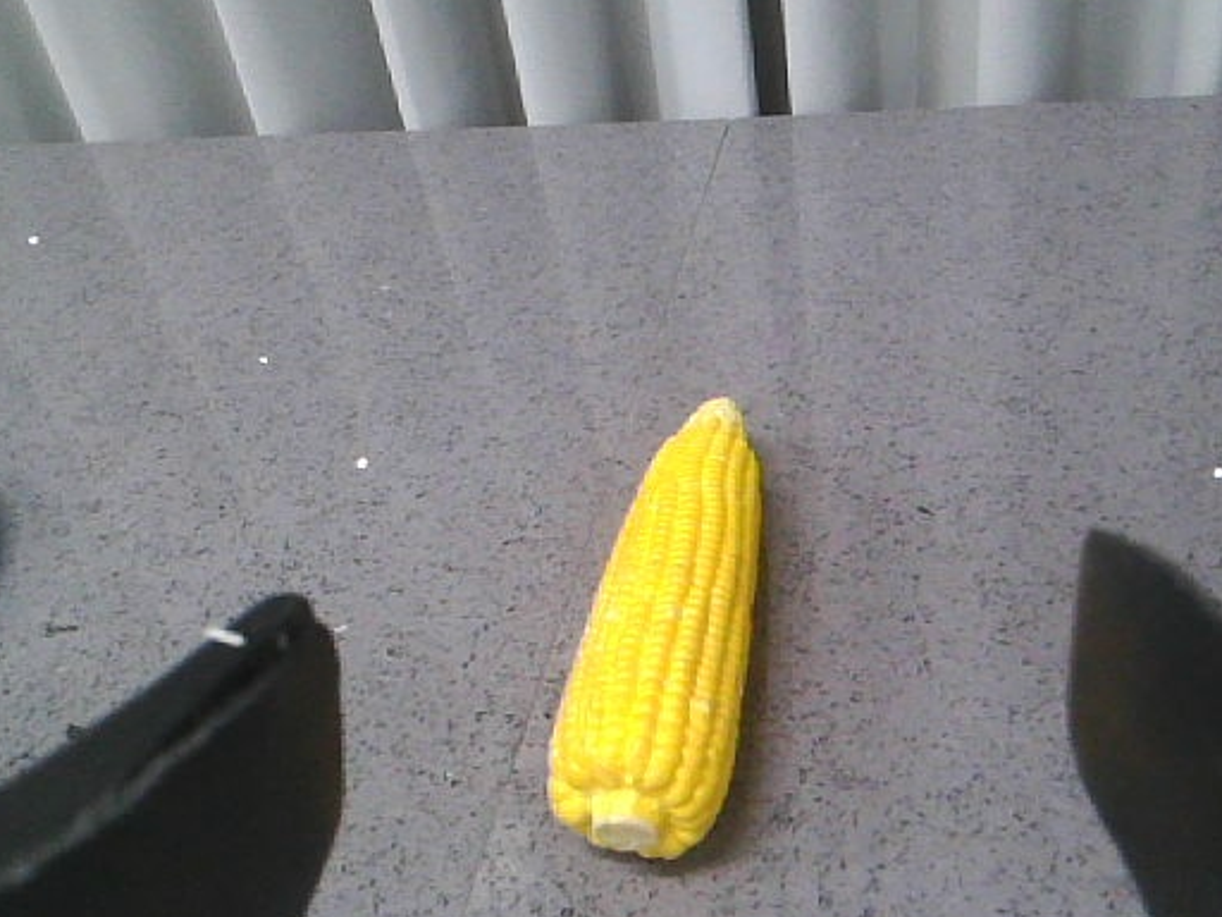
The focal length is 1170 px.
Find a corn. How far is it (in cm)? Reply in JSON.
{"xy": [662, 634], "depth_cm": 33.5}
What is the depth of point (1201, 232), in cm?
56.4
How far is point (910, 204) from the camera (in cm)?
62.3
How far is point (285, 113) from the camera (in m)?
0.807
